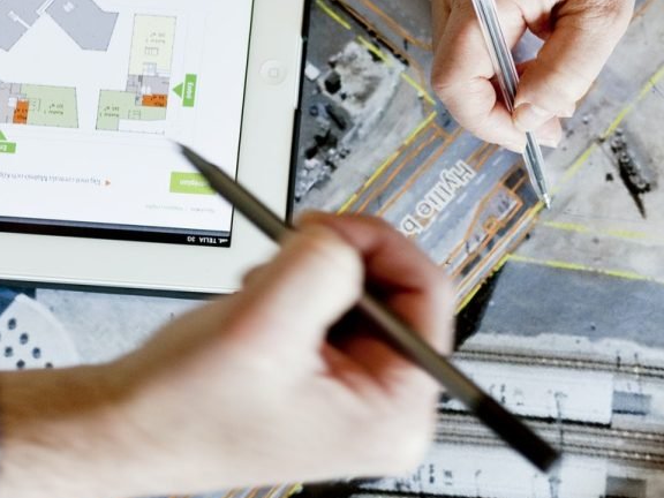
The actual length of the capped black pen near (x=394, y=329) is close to 15.4 cm.
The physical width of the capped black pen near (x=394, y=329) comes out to 0.8 cm.
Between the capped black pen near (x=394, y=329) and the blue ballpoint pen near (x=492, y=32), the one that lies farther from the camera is the blue ballpoint pen.
